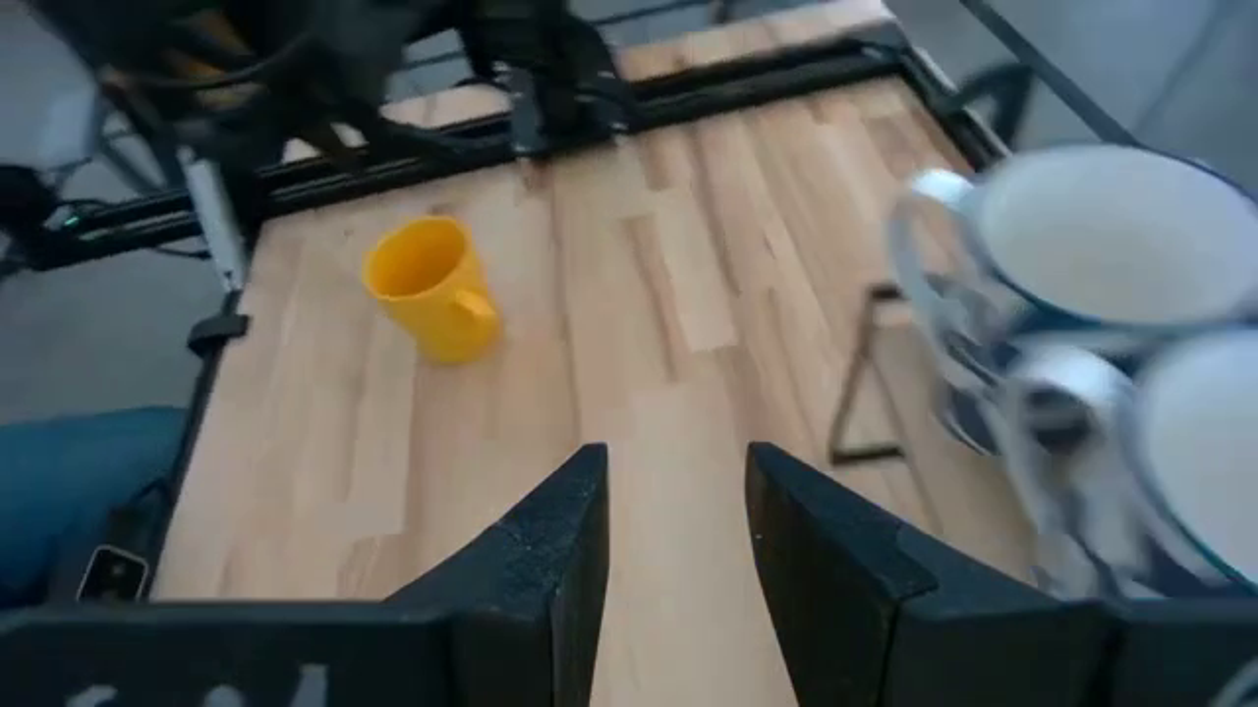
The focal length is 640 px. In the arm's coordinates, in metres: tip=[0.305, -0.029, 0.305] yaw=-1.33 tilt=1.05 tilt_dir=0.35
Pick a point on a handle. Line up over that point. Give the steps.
Handle: at (1058, 370)
Spot straight below the gripper: below the image
Error right in the image ~ 0.107 m
Error up in the image ~ 0.060 m
Image right, in the arm's axes = (cos(yaw), sin(yaw)) = (cos(-1.33), sin(-1.33)) = (0.238, -0.971)
Image up, in the arm's axes = (-sin(yaw), cos(yaw)) = (0.971, 0.238)
Move = error right * image right + error up * image up = 0.107 * (0.238, -0.971) + 0.060 * (0.971, 0.238) = (0.084, -0.090) m
New position = tip + move = (0.305, -0.029) + (0.084, -0.090) = (0.389, -0.119) m
Distance to move = sqrt(0.084**2 + (-0.090)**2) = 0.123 m
Lined up before the move (within 0.02 m)? 0.123 >= 0.02, so no
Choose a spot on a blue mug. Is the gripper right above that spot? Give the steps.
Blue mug: at (1107, 232)
Spot straight below the gripper: below the image
Error right in the image ~ 0.138 m
Error up in the image ~ 0.106 m
Image right, in the arm's axes = (cos(yaw), sin(yaw)) = (cos(-1.33), sin(-1.33)) = (0.238, -0.971)
Image up, in the arm's axes = (-sin(yaw), cos(yaw)) = (0.971, 0.238)
Move = error right * image right + error up * image up = 0.138 * (0.238, -0.971) + 0.106 * (0.971, 0.238) = (0.136, -0.109) m
New position = tip + move = (0.305, -0.029) + (0.136, -0.109) = (0.441, -0.138) m
Distance to move = sqrt(0.136**2 + (-0.109)**2) = 0.174 m
Lined up (within 0.02 m)? 0.174 >= 0.02, so no
